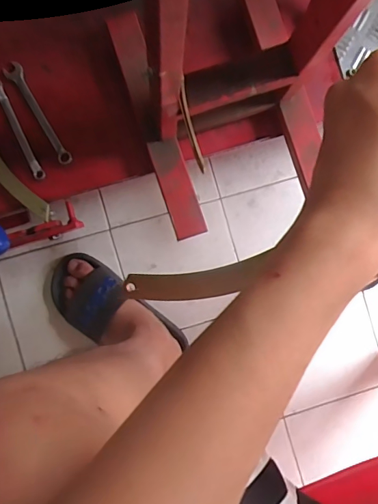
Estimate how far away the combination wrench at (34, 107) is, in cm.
54.1
